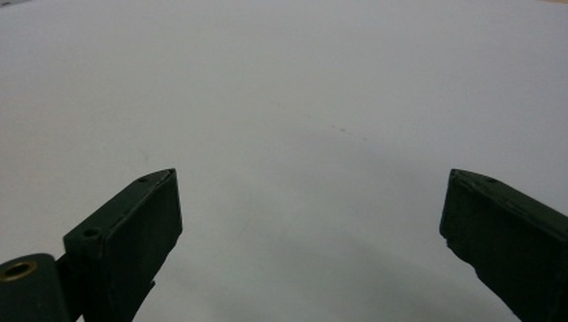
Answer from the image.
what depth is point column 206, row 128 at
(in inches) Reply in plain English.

Relative to the camera, point column 206, row 128 sits at a depth of 7.4 inches.

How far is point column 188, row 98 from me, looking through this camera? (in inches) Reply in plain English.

Point column 188, row 98 has a depth from the camera of 8.2 inches.

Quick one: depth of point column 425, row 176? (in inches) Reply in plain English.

From the lens, point column 425, row 176 is about 6.0 inches away.

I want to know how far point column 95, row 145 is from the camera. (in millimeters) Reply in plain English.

From where the picture was taken, point column 95, row 145 is about 183 millimeters away.

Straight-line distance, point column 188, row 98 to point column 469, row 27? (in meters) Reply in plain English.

distance from point column 188, row 98 to point column 469, row 27 is roughly 0.240 meters

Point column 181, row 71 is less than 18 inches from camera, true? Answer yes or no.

Yes.

